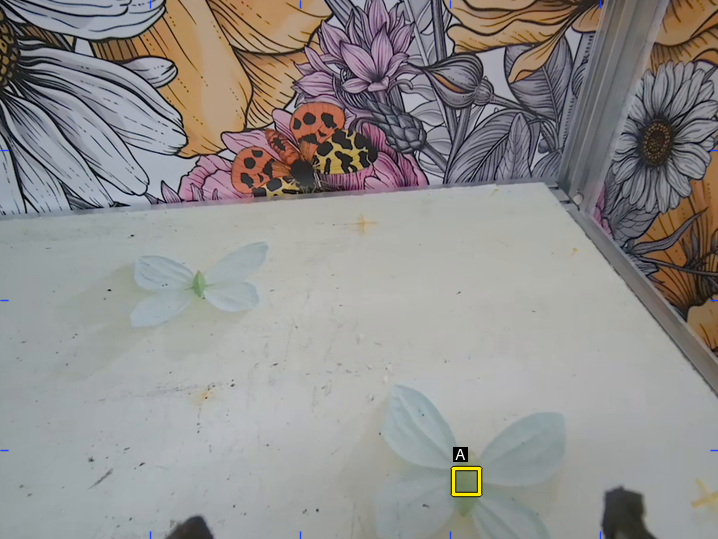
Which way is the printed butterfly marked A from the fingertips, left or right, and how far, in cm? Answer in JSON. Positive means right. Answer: {"right_cm": 3.2}
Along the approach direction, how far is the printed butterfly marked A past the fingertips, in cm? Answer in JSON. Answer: {"value_cm": 8.4}
